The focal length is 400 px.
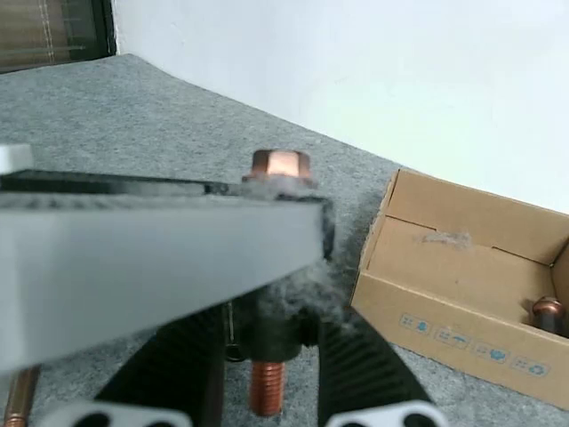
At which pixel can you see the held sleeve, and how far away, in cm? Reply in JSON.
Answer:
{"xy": [271, 325], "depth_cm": 10.5}

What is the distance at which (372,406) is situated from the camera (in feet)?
0.26

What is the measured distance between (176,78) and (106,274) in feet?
2.15

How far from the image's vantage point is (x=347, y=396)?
0.267 ft

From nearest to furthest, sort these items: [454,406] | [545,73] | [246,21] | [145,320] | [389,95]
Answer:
[145,320] → [454,406] → [545,73] → [389,95] → [246,21]

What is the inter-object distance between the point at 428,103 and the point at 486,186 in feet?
0.37

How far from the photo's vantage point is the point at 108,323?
0.201 feet

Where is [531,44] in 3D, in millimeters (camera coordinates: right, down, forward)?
(217, -156, 368)

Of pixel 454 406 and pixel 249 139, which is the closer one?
pixel 454 406

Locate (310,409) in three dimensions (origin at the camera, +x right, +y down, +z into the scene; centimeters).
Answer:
(0.8, 10.8, 22.1)

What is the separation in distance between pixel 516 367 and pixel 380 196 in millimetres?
221

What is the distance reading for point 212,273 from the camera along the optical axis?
0.08 m

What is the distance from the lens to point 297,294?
0.351 ft

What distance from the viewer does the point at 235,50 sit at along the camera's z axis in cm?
56.6

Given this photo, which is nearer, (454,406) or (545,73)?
(454,406)

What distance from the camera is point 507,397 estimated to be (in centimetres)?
24.3

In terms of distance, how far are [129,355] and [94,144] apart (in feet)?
0.93

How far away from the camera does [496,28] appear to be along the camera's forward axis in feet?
1.24
